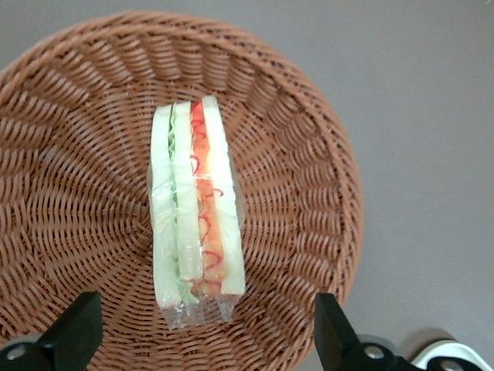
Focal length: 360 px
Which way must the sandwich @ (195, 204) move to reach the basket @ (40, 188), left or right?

left

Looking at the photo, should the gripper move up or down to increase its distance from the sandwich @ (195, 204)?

down

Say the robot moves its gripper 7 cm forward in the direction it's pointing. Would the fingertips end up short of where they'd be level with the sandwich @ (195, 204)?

no

